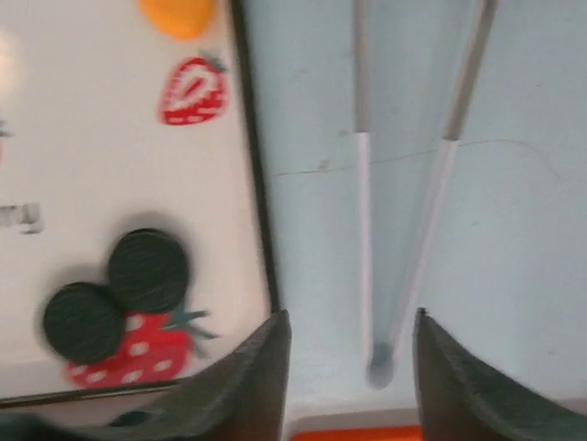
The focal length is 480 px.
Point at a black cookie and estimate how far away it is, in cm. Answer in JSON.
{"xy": [84, 318], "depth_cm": 25.9}
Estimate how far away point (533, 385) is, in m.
0.316
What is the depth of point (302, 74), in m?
0.250
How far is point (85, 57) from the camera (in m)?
0.236
